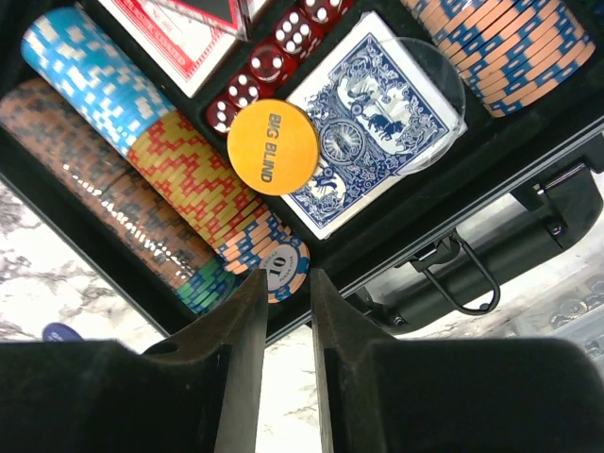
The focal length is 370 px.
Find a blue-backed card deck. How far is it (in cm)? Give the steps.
Position in the image: (380, 115)
Edges: (307, 77), (392, 184)
Span in pixels = sqrt((392 - 307)^2 + (184 - 77)^2) = 137 px
True span: about 6.4 cm
Distance = focal length * true span / span in pixels = 370 * 6.4 / 137 = 17.3 cm
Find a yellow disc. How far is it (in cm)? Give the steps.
Position in the image: (274, 141)
Edges: (253, 104), (293, 190)
Span in pixels = sqrt((293 - 253)^2 + (190 - 104)^2) = 95 px
True span: about 4.6 cm
Distance = focal length * true span / span in pixels = 370 * 4.6 / 95 = 17.9 cm
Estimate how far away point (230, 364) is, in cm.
7.5
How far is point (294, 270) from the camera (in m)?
0.197
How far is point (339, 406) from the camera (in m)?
0.055
